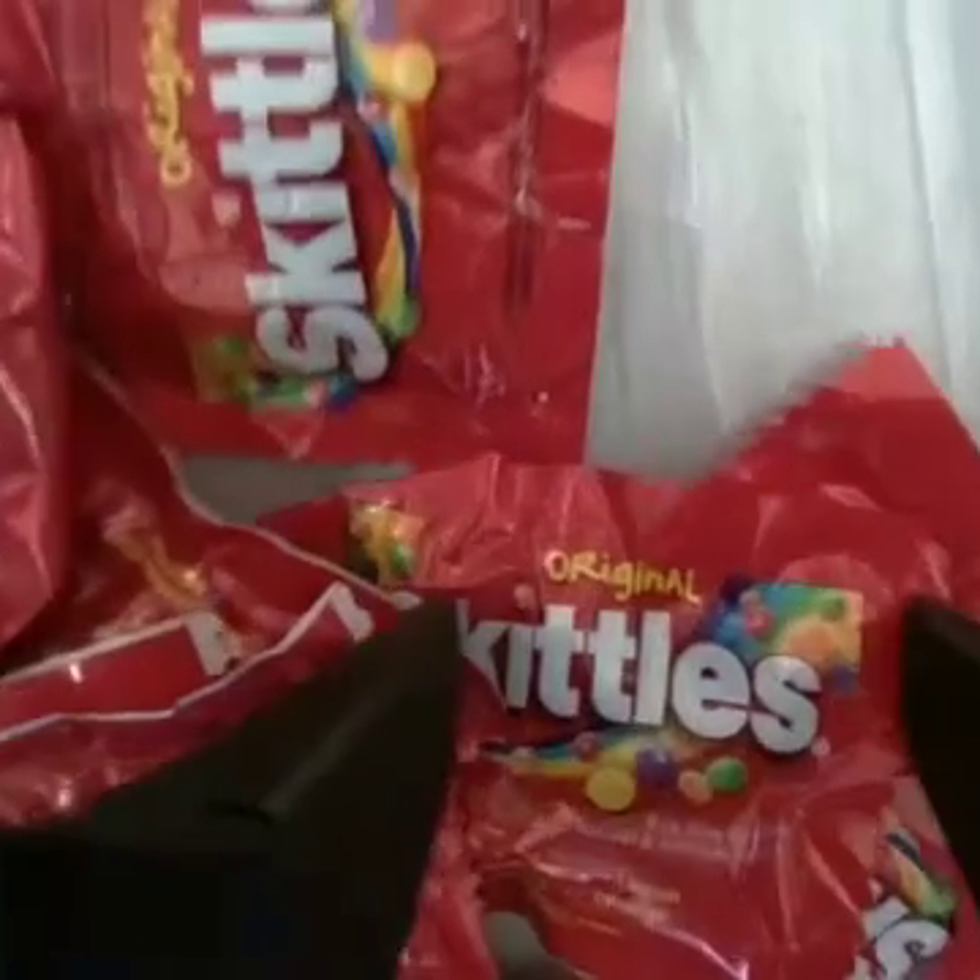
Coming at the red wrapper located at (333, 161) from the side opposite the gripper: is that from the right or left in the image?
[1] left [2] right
[1] left
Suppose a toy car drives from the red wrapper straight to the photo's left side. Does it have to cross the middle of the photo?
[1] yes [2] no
[2] no
